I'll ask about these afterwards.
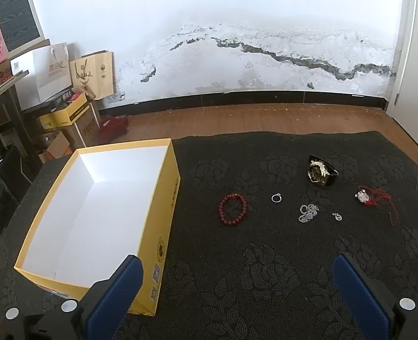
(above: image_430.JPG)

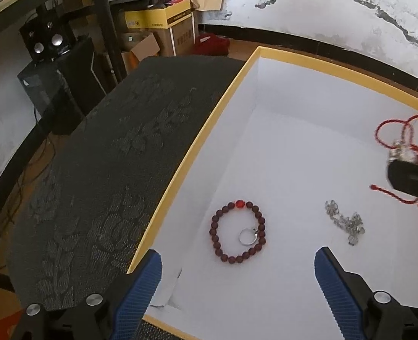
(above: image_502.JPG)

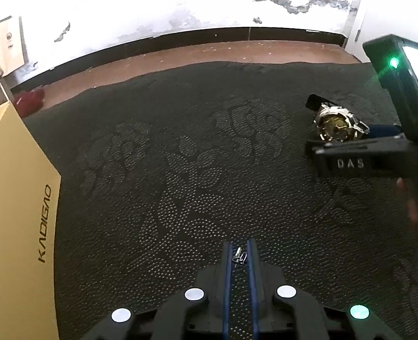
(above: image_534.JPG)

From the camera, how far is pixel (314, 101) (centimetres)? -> 25cm
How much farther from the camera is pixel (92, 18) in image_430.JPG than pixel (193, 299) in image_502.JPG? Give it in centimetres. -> 108cm
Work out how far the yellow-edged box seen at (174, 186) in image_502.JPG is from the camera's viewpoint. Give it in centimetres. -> 16cm
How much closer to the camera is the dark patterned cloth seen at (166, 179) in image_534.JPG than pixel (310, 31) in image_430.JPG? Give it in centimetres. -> 114cm
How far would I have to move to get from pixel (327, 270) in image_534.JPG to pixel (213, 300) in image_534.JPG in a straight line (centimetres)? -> 13cm
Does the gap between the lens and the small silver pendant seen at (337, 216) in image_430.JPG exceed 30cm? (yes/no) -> Yes
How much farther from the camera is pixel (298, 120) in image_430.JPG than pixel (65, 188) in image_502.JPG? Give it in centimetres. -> 124cm
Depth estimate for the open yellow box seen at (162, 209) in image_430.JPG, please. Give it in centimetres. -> 38cm
